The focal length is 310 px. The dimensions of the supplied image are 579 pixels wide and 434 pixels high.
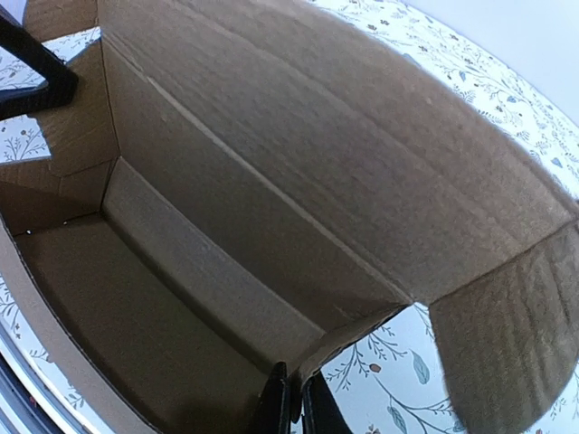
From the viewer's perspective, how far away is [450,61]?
1.224 feet

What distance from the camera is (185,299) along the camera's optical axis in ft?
0.542

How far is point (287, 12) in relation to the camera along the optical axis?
0.057m

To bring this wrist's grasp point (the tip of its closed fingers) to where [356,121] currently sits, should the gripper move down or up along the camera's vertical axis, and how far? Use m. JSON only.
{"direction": "up", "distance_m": 0.074}

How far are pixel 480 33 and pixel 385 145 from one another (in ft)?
1.876

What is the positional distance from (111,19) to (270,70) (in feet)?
0.299

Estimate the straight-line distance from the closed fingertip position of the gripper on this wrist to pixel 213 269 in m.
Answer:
0.083

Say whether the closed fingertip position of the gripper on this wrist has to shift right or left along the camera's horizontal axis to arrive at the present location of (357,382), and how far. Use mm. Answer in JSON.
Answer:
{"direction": "right", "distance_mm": 41}

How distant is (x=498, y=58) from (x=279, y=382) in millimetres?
624

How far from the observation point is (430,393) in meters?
0.174

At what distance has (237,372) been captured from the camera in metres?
0.146

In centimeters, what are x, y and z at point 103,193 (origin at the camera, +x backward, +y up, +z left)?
(-17.5, 1.4, 12.1)

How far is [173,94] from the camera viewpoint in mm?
101

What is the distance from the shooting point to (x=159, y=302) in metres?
0.158

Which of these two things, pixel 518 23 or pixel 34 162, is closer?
pixel 34 162

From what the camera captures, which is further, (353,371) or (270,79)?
(353,371)

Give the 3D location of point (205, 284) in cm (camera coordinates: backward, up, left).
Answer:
(-16.4, -3.8, 4.7)

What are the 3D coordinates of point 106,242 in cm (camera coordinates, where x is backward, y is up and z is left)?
(-16.7, -1.7, 11.4)

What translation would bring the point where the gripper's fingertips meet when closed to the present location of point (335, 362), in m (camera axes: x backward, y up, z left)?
(-0.085, -0.040, -0.027)

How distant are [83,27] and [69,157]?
72 mm

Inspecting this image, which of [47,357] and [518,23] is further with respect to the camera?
[518,23]

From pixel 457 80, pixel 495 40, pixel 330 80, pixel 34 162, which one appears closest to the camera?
pixel 330 80

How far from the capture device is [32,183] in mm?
127

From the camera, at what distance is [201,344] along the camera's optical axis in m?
0.150

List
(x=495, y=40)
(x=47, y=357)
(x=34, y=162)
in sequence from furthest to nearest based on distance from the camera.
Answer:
(x=495, y=40) → (x=47, y=357) → (x=34, y=162)

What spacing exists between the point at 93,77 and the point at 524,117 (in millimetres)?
507

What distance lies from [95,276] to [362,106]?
0.536ft
